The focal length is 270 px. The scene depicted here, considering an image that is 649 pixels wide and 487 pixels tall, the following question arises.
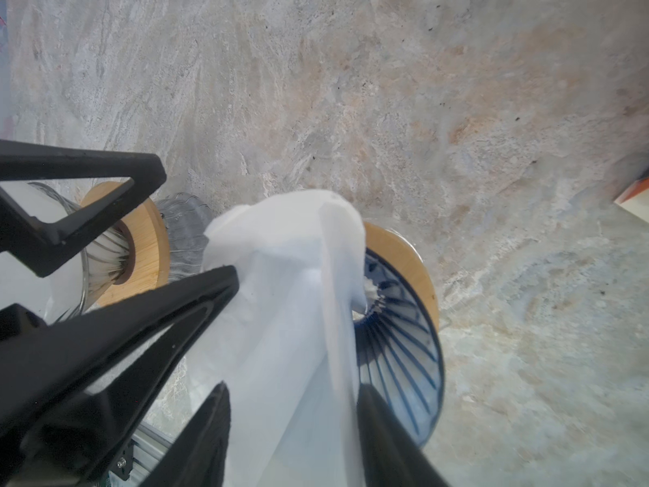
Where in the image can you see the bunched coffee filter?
(287,296)

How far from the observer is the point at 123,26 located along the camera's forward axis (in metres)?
0.339

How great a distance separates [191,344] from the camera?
0.315ft

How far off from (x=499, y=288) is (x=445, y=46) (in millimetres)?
195

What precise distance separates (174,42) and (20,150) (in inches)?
12.44

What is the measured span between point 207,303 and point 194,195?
0.268 meters

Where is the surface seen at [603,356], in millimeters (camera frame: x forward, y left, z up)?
(234, -208, -80)

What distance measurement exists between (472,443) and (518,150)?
242mm

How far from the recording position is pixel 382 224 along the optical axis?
0.270 m

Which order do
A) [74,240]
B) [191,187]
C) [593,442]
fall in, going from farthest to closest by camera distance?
[191,187] > [593,442] > [74,240]

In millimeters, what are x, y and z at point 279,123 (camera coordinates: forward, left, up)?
(290, 51, 120)

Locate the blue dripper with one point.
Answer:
(401,337)

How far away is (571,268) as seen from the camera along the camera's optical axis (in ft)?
0.765

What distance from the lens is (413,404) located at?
111mm

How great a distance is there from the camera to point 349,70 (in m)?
0.264

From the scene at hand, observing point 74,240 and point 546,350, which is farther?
point 546,350

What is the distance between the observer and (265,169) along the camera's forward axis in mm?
299

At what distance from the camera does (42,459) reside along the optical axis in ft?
0.226

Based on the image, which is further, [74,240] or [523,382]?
[523,382]
